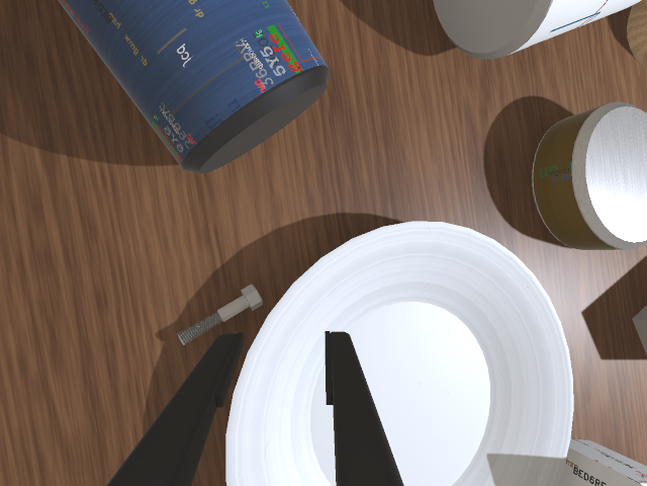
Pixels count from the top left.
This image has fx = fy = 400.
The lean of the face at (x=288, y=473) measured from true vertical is 63 degrees.
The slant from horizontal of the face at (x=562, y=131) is 89 degrees.
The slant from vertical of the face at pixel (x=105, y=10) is 38 degrees.
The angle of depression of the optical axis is 71 degrees.
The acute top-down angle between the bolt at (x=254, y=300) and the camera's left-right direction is 29 degrees.
